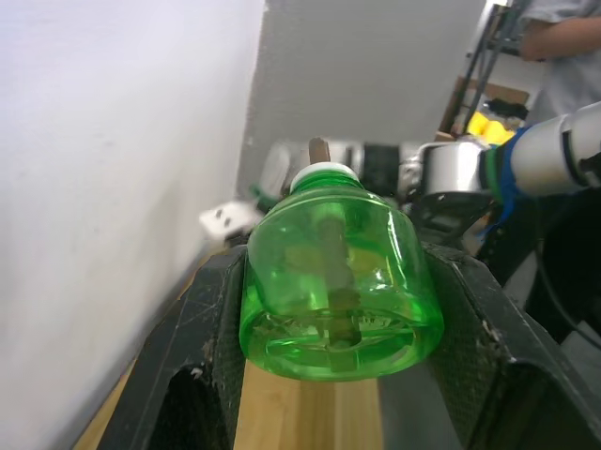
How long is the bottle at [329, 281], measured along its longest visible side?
Probably 58 mm.
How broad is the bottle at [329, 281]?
I'd estimate 40 mm.
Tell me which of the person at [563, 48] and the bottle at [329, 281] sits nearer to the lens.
The bottle, it seems.
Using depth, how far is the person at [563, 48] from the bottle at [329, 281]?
That's roughly 1134 mm.
